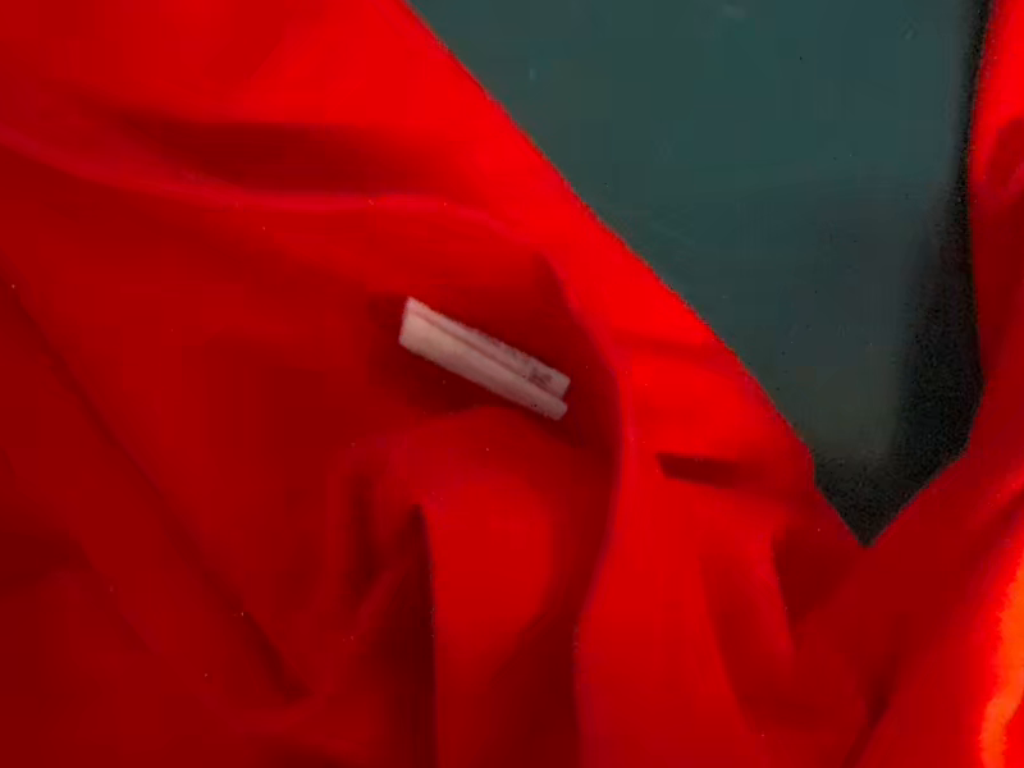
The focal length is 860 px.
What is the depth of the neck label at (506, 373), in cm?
13.2
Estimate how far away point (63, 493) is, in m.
0.111
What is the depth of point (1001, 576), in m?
0.127
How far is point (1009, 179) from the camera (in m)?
0.192
